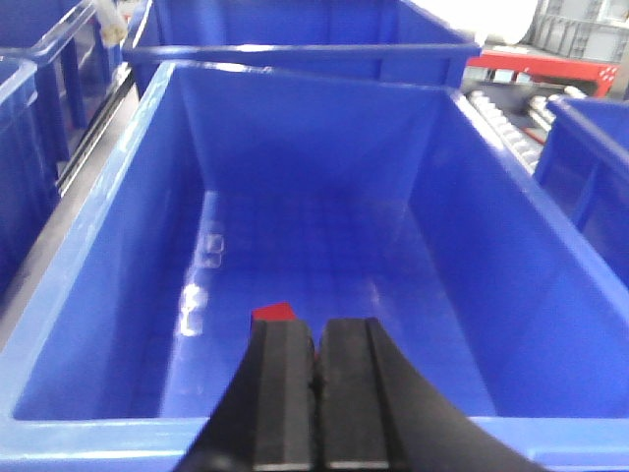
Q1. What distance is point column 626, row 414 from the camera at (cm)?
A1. Around 28.5 cm.

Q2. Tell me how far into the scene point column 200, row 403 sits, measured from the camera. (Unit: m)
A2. The depth is 0.389 m.

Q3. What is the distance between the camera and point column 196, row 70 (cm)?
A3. I'd estimate 56.8 cm.

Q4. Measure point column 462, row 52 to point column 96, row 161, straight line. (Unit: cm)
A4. The distance is about 53.0 cm.

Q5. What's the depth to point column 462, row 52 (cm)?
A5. Estimated at 65.7 cm.

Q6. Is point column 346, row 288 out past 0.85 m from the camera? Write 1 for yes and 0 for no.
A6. 0

